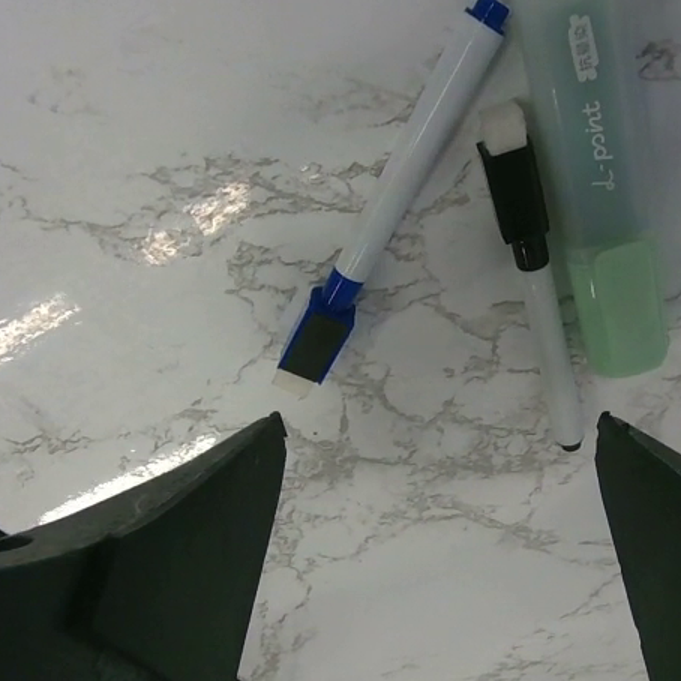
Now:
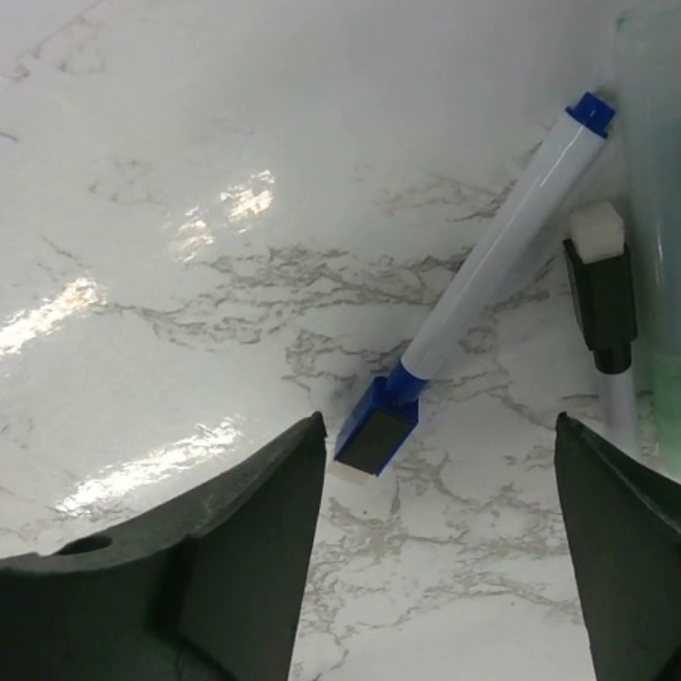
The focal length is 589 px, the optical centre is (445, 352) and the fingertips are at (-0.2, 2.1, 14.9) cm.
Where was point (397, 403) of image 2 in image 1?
[332, 307]
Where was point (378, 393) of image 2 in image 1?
[315, 299]
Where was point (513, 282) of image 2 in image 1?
[435, 187]
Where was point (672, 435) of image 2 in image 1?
[594, 337]
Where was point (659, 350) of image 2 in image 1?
[571, 245]
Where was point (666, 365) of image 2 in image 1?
[578, 259]
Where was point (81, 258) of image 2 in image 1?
[26, 172]
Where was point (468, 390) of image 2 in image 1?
[403, 300]
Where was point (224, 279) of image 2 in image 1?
[164, 191]
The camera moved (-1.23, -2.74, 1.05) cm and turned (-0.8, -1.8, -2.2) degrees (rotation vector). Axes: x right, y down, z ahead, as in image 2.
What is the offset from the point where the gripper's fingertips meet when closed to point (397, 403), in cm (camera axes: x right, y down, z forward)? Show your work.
Match in image 1: (332, 307)
Lens distortion: small
With the camera's turn undone = (332, 307) rotated by (0.8, 1.8, 2.2) degrees = (353, 295)
Shift in y = 295 − 403 = -108 px
Pixels from centre = 295 − 352 = -57 px
Depth = (focal length × move down − pixels from centre × move ahead) / shift = (589 × (-2.74) − (-57) × 1.05) / (-108) = (-1613.86 − (-59.85)) / (-108) = -1554.01 / (-108) = 14.4 cm
Right of the camera = (x − centre x) × depth / focal length = (397 − 445) × 14.4 / 589 = -1.2 cm
Down from the camera = (y − centre y) × depth / focal length = (403 − 352) × 14.4 / 589 = 1.2 cm
From the fingertips = (right, down, depth) − fingertips = (-1.2, 1.2, 14.4) − (-0.2, 2.1, 14.9) = (-1.0, -0.9, -0.5) cm
Between the fingers? yes
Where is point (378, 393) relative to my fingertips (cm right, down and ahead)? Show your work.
Match in image 1: (315, 299)
Lens distortion: small
With the camera's turn undone = (315, 299) rotated by (0.8, 1.8, 2.2) degrees = (336, 286)
Shift in y = 286 − 393 = -107 px
Pixels from centre = 286 − 352 = -66 px
Depth = (focal length × move down − pixels from centre × move ahead) / shift = (589 × (-2.74) − (-66) × 1.05) / (-107) = (-1613.86 − (-69.3)) / (-107) = -1544.56 / (-107) = 14.4 cm
Right of the camera = (x − centre x) × depth / focal length = (378 − 445) × 14.4 / 589 = -1.6 cm
Down from the camera = (y − centre y) × depth / focal length = (393 − 352) × 14.4 / 589 = 1.0 cm
From the fingertips = (right, down, depth) − fingertips = (-1.6, 1.0, 14.4) − (-0.2, 2.1, 14.9) = (-1.4, -1.1, -0.5) cm
Between the fingers? maybe
